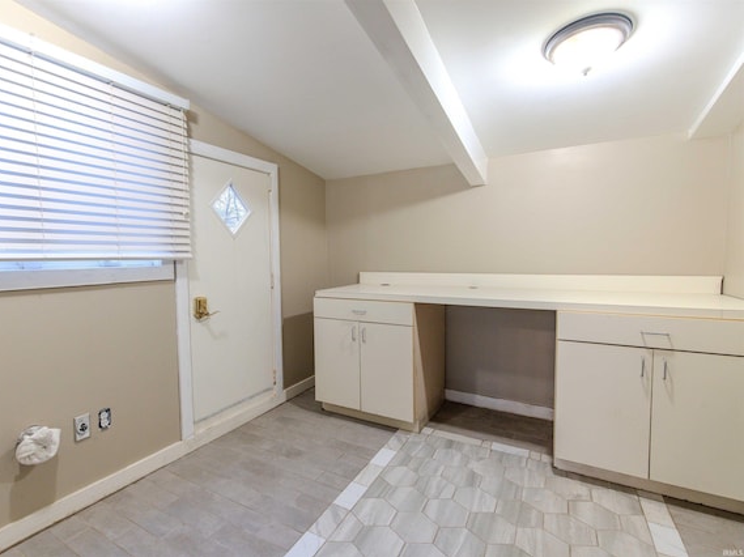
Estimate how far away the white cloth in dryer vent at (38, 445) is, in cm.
159.0
